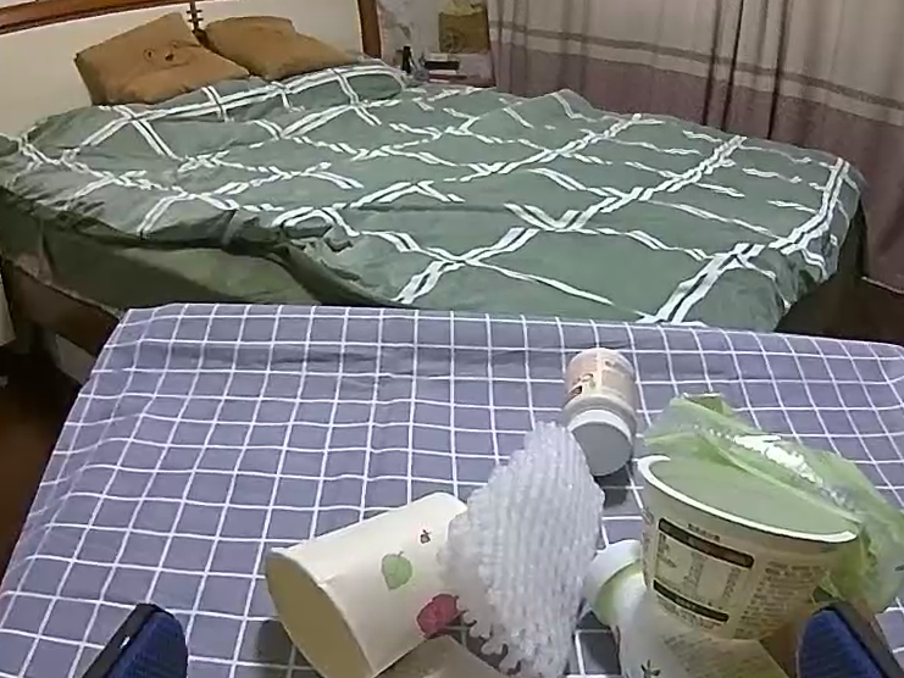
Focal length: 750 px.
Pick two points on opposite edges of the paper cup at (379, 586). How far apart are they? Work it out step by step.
True size ≈ 6.0 cm
Opposite edges: (356, 522), (404, 654)
Size in pixels = √((404 - 356)² + (654 - 522)²) = 140 px
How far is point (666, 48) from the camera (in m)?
2.916
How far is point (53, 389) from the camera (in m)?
1.811
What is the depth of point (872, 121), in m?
2.556
